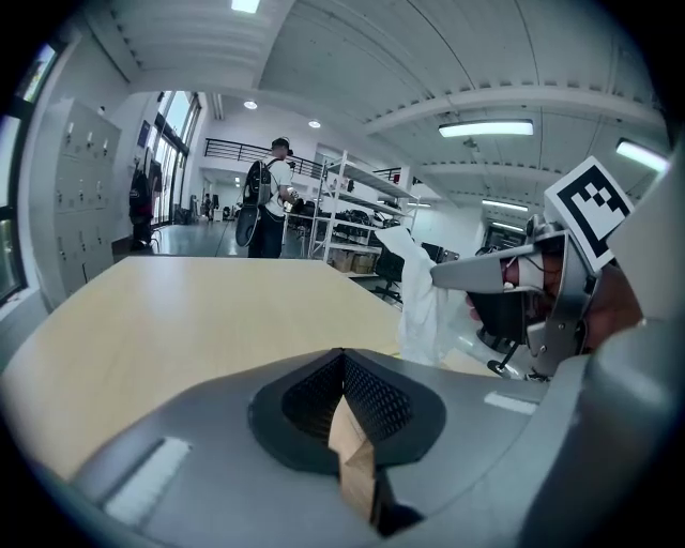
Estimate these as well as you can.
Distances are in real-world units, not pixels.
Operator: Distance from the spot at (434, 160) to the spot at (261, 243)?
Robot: It comes to 3.93 m.
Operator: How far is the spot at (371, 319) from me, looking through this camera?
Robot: Estimated at 0.42 m.
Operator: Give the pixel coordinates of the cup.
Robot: This photo doesn't show any cup.
